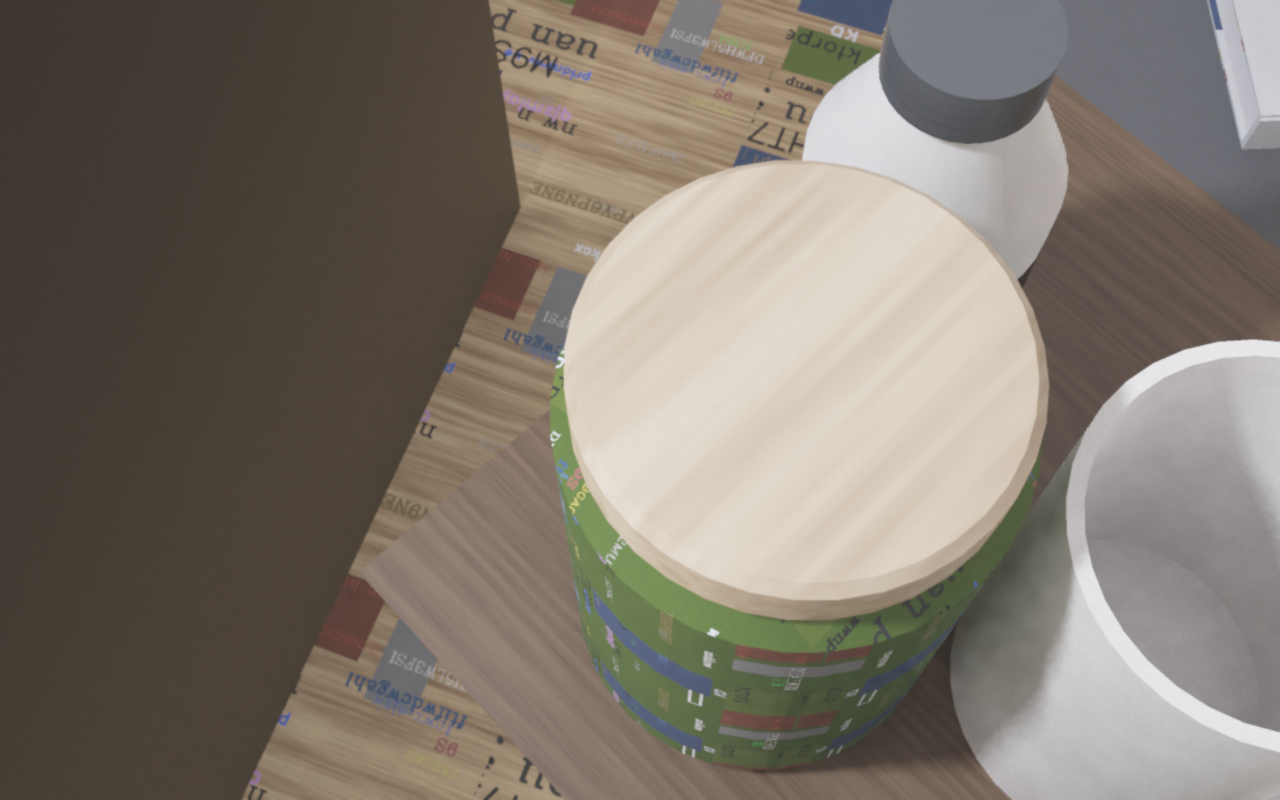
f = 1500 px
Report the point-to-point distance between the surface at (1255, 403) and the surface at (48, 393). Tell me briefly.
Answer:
Approximately 0.557 m.
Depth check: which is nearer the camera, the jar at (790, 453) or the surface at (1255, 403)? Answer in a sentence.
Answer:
The jar at (790, 453) is closer to the camera.
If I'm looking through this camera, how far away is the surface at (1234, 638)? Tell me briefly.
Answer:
Depth: 0.343 m.
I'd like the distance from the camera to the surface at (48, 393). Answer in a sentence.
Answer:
The depth is 0.682 m.
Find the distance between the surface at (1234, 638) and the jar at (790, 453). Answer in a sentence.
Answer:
My estimate is 0.170 m.
